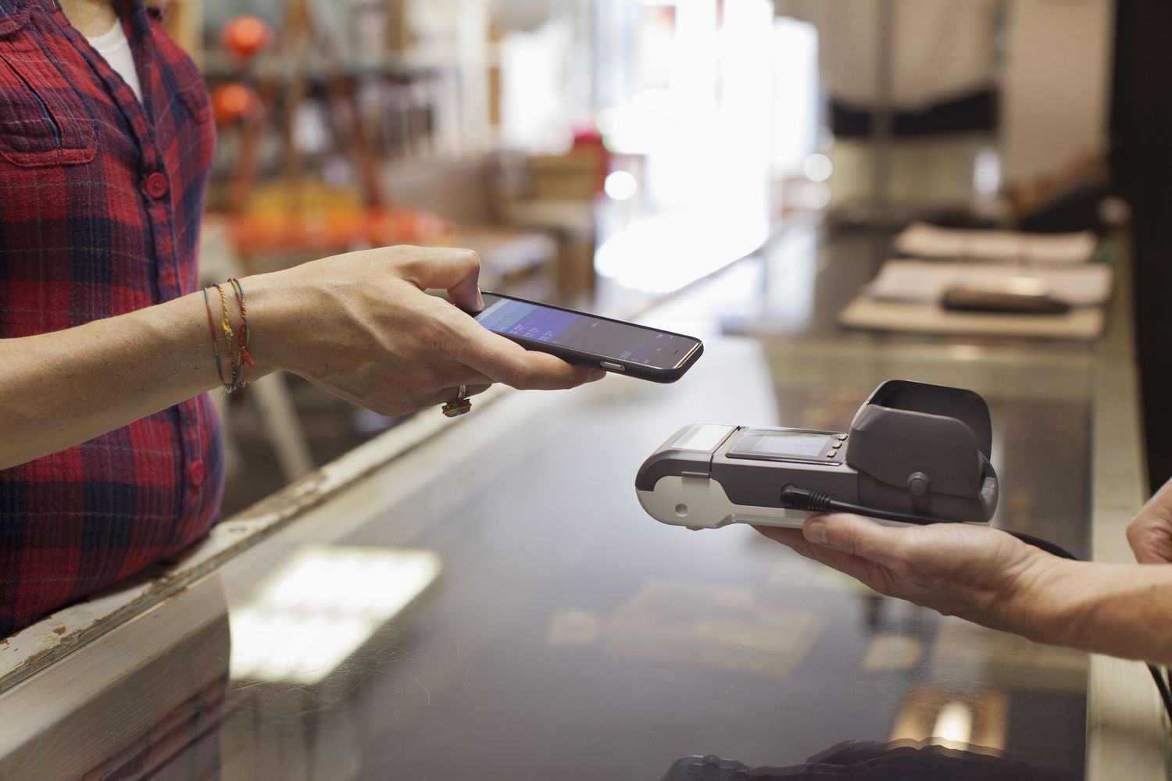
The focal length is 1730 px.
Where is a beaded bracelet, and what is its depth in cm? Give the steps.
Pixel: (231, 337)
Edges: (229, 279), (236, 389)
Size in pixels = √((236 − 229)² + (389 − 279)²) = 110 px
Physical size ≈ 5.1 cm
Distance from the camera = focal length × physical size / size in pixels = 1730 × 5.1 / 110 = 80.2 cm
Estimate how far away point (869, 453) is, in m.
0.780
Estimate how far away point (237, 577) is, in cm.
92.3
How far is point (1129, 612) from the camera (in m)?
0.741
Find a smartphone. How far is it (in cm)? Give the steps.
Pixel: (591, 337)
Edges: (480, 312), (691, 363)
Size in pixels = √((691 − 480)² + (363 − 312)²) = 217 px
Physical size ≈ 10.6 cm
Distance from the camera = focal length × physical size / size in pixels = 1730 × 10.6 / 217 = 84.5 cm
